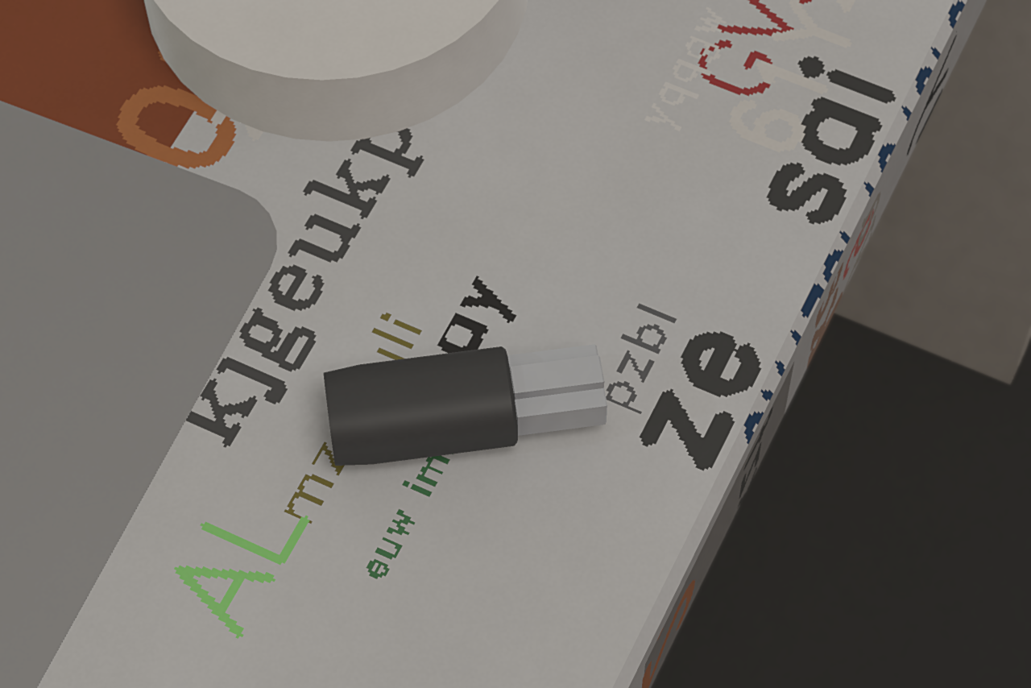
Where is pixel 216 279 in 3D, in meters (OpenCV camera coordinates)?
(-0.051, -0.011, 0.444)

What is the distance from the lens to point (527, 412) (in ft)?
1.378

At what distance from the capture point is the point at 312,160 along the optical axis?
456 millimetres

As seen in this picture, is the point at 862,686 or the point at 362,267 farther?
the point at 862,686

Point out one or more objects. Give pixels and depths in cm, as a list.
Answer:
- plug (460, 402): 41.7 cm

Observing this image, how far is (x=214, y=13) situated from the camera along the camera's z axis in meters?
0.448

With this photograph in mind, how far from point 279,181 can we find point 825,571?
659 millimetres

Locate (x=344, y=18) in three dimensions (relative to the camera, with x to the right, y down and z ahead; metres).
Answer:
(-0.030, -0.056, 0.447)

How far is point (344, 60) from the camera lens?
1.454 ft

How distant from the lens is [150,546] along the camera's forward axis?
420mm

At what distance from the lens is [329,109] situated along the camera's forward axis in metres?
0.449

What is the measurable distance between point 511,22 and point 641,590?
0.109 m

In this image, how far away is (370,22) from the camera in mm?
447

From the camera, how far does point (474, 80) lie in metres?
0.461

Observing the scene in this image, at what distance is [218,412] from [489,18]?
0.084 metres

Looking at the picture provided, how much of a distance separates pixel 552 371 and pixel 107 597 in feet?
0.264

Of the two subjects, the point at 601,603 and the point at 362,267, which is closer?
the point at 601,603
